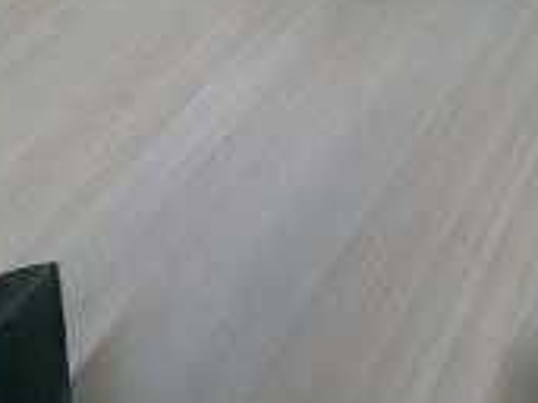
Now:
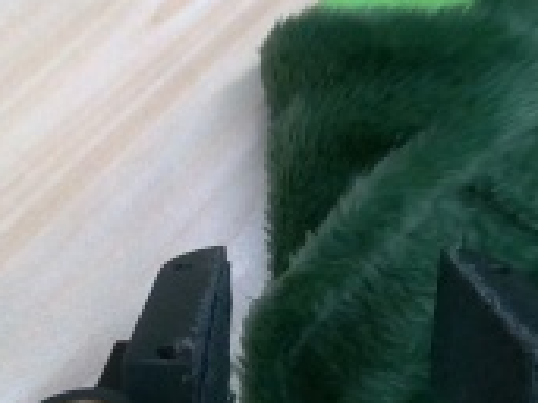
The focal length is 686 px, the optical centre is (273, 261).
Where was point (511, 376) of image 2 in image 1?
on the gripper
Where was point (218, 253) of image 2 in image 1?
on the gripper
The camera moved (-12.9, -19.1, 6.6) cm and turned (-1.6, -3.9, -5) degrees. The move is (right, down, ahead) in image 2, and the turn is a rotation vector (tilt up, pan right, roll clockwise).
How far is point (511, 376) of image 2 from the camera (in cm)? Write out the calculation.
In image 1: it moves with the camera, so can't triangulate
Estimated depth ≈ 7.5 cm
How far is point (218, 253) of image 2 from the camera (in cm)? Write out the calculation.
In image 1: it moves with the camera, so can't triangulate
Estimated depth ≈ 10.1 cm
